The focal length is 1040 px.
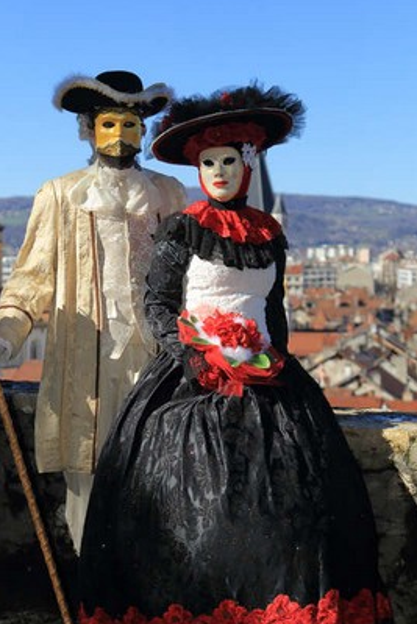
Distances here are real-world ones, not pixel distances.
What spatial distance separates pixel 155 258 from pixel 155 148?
17.9 inches

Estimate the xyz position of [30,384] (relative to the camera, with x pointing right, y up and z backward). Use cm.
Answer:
(-84, -34, -490)

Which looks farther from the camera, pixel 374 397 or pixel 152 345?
pixel 374 397

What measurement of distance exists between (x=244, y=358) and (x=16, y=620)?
1.58 m

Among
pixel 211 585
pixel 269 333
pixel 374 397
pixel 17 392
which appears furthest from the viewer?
pixel 374 397

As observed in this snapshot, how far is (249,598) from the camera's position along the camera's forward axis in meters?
3.25

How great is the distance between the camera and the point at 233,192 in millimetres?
3878

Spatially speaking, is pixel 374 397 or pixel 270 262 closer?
pixel 270 262

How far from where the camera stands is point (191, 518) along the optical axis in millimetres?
3323

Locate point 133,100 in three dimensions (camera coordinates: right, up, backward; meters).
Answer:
(-0.30, 0.84, -4.12)

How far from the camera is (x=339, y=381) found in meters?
53.7

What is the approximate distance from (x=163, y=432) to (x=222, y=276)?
64 cm

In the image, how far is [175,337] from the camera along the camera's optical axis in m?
3.71

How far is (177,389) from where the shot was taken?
3.65m

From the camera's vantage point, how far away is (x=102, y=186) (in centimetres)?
418

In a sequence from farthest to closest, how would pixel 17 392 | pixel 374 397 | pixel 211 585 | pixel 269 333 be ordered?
pixel 374 397 > pixel 17 392 > pixel 269 333 > pixel 211 585

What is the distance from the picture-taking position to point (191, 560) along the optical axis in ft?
10.8

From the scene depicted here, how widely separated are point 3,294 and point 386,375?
175ft

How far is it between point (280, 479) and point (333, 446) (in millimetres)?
252

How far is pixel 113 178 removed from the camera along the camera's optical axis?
4.20 m

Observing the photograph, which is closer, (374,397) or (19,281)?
(19,281)

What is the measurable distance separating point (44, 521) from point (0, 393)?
0.75m

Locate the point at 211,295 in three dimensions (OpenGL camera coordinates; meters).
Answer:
(0.01, 0.06, -3.79)
